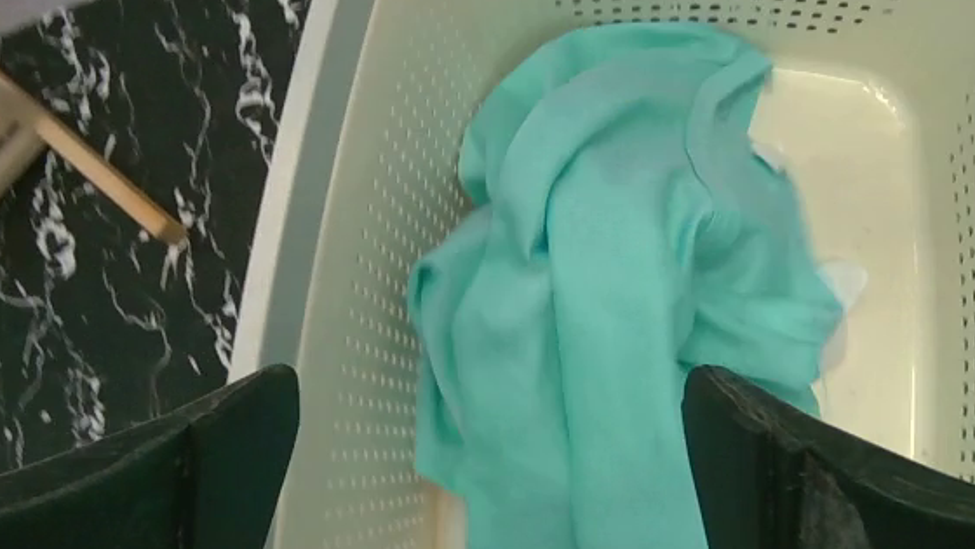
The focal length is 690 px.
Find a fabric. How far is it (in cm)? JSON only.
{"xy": [629, 251], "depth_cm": 26.1}
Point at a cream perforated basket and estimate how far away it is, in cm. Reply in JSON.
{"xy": [913, 6], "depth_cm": 32.3}
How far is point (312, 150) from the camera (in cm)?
21.7
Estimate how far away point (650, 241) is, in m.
0.260
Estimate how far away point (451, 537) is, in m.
0.340
